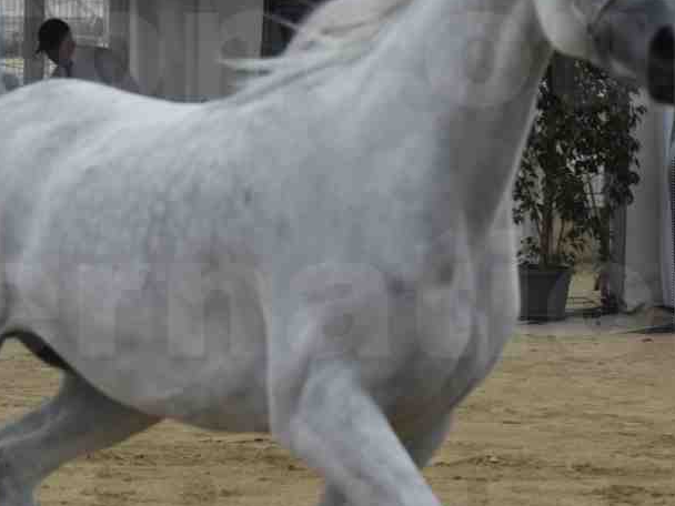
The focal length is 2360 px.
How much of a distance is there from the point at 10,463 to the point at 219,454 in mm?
4258

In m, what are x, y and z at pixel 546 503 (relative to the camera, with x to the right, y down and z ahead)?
(0.80, 0.96, 8.97)

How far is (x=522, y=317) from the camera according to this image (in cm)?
1524

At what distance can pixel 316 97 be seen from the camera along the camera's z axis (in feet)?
16.8

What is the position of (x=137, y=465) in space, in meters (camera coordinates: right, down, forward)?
(-0.84, 0.89, 9.83)

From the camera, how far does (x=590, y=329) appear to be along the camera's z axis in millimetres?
15060

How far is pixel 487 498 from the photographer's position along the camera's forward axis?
29.7 feet

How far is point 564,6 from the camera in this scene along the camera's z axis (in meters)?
4.71

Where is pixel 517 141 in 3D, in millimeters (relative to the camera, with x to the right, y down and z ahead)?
(378, -234, 4935)

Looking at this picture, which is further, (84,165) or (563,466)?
(563,466)

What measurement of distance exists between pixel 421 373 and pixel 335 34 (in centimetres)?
85

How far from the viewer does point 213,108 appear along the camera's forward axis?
5.48 metres

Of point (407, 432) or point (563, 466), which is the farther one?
point (563, 466)

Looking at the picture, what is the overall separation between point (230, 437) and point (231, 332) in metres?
5.55

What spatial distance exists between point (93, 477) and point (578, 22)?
17.4 feet

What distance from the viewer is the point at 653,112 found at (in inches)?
623

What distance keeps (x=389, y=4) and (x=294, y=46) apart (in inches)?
11.7

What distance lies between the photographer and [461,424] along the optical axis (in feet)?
36.2

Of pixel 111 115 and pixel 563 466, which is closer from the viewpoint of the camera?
pixel 111 115

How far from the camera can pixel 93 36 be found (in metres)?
17.8

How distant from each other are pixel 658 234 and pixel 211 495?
711cm
